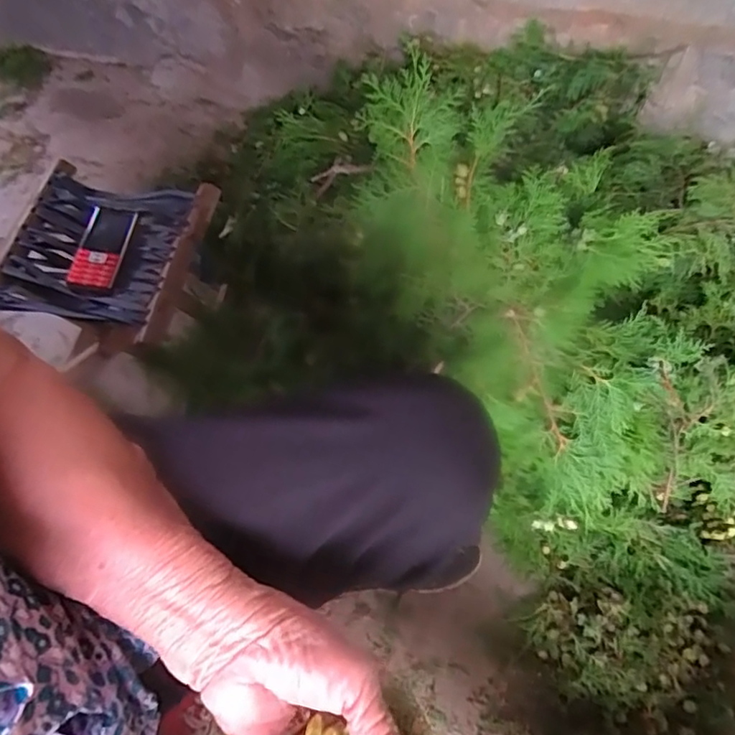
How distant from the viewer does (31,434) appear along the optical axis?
274 millimetres

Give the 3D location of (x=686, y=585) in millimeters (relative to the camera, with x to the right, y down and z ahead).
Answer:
(390, 267, 665)

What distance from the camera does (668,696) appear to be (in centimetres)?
59.2

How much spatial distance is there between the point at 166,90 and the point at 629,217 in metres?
1.027

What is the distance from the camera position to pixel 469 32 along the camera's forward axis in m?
1.013

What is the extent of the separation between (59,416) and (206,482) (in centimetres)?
8.4

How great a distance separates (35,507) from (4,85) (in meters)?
1.376

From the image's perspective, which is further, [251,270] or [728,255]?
[251,270]

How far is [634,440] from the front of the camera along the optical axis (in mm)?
640

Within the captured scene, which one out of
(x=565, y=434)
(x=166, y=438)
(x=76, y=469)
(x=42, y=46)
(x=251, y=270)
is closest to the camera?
(x=76, y=469)

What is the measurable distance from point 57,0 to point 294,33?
0.585m

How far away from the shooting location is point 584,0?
997 millimetres

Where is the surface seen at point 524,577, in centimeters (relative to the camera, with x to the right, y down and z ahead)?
(19.9, 26.7, 69.0)

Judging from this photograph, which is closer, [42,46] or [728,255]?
[728,255]

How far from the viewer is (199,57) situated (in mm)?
1144

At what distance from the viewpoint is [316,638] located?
26.5 centimetres

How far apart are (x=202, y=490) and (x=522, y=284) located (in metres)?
0.467

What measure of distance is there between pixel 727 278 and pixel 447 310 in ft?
1.262

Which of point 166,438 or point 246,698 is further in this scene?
point 166,438

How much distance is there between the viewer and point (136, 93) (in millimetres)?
1194

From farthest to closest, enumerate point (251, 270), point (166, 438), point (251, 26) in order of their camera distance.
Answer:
point (251, 26)
point (251, 270)
point (166, 438)

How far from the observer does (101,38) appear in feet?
4.000

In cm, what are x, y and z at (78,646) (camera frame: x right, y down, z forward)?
(-14.8, 14.3, 27.9)
